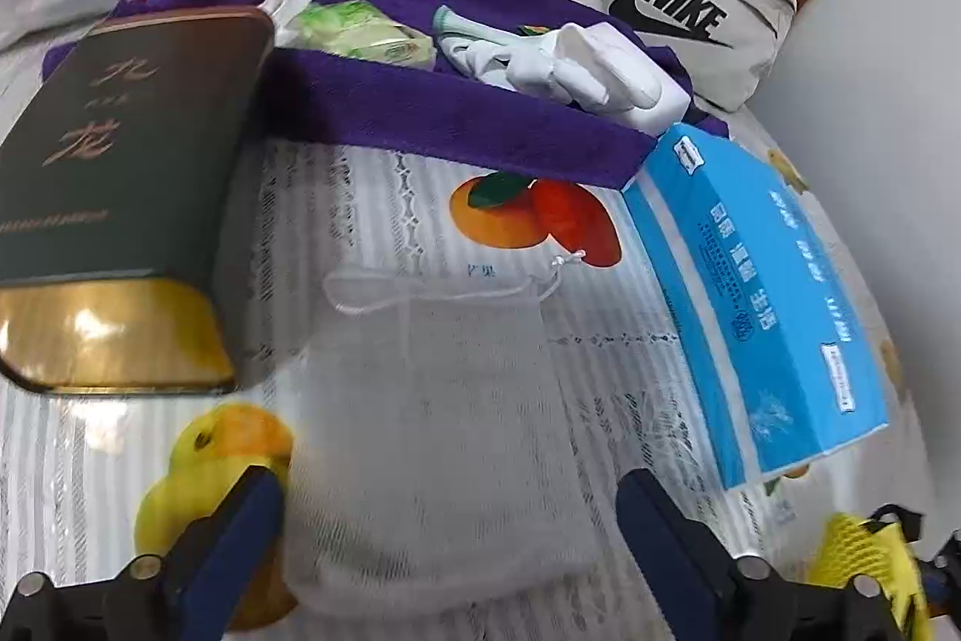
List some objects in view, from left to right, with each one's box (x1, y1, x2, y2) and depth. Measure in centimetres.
- white mesh drawstring bag: [284, 258, 596, 618]; 12.9 cm
- green plastic package: [295, 0, 436, 70]; 17.3 cm
- white glove: [434, 7, 690, 137]; 17.1 cm
- blue box: [624, 124, 888, 487]; 12.8 cm

